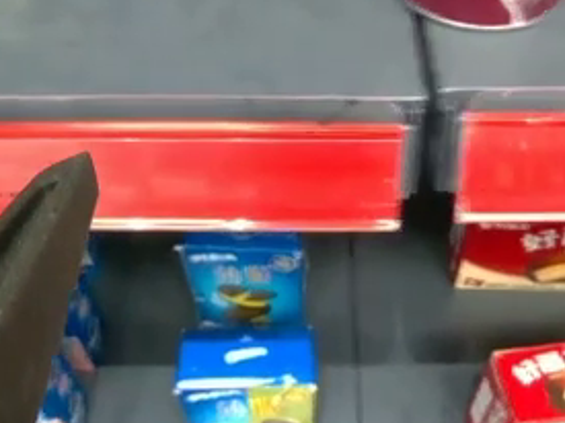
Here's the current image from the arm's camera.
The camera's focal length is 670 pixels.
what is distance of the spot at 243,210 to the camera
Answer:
252 millimetres
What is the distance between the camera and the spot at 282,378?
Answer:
478 millimetres
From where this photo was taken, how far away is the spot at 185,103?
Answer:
238 millimetres
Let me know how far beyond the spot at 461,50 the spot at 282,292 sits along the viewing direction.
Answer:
335 millimetres
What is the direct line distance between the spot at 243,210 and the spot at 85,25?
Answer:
97 millimetres
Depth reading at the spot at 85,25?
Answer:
265 millimetres
